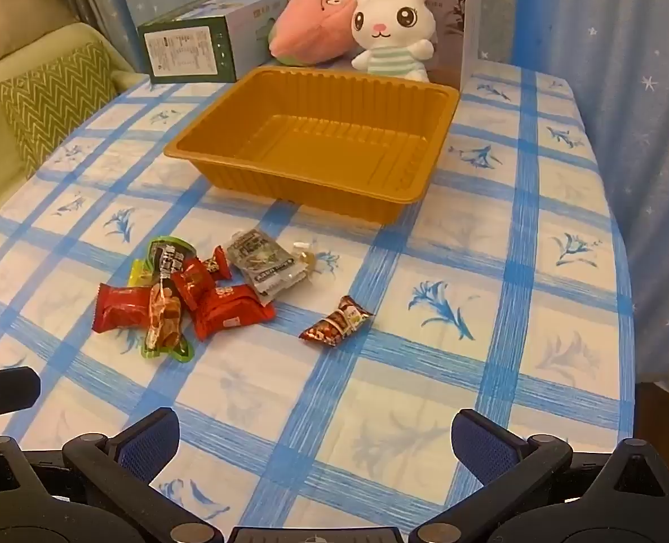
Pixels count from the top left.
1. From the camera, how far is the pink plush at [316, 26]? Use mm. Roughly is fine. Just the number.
605
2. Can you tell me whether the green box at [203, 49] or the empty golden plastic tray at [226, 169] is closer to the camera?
empty golden plastic tray
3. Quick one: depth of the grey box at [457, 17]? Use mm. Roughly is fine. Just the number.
508
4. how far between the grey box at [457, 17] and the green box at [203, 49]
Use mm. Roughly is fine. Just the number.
412
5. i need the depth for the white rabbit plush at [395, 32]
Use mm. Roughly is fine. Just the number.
497
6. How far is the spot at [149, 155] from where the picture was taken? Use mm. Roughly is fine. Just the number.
533
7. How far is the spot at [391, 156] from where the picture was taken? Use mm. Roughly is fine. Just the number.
473
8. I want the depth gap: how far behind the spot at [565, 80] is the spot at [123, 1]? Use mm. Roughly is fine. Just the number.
504
